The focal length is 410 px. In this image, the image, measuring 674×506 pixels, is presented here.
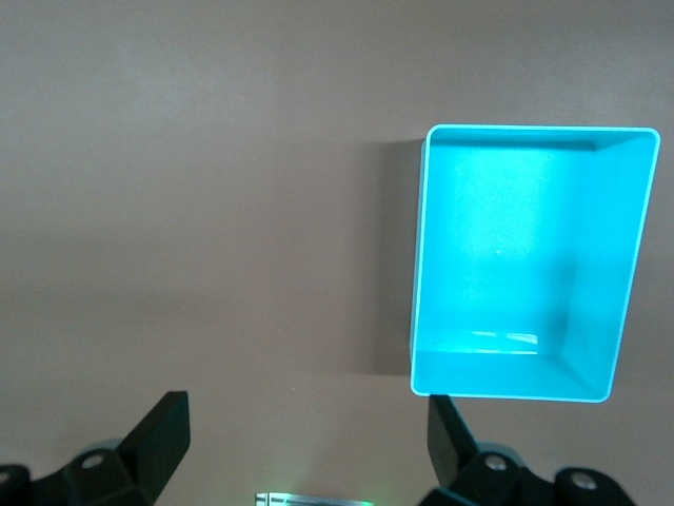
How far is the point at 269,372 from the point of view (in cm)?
61.7

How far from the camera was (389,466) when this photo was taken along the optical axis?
645 millimetres

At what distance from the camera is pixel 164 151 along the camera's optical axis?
0.547 m

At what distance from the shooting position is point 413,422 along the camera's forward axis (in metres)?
0.623

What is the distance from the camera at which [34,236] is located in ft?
1.925

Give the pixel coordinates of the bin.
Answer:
[421, 265]

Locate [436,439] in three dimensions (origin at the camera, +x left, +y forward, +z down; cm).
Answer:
(-3.2, 13.5, 6.1)

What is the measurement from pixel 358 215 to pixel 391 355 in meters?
0.212

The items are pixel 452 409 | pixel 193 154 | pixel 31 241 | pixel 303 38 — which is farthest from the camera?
pixel 31 241

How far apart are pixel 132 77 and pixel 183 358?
403mm

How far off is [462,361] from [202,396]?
39.8 cm

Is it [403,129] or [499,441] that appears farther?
[499,441]

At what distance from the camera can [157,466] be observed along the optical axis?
4.86 inches

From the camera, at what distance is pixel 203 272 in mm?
585

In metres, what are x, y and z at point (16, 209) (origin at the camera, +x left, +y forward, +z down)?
(0.463, 0.578, -0.065)

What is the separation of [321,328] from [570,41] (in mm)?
488

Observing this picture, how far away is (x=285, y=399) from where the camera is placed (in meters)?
0.627

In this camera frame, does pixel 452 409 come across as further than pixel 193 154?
No
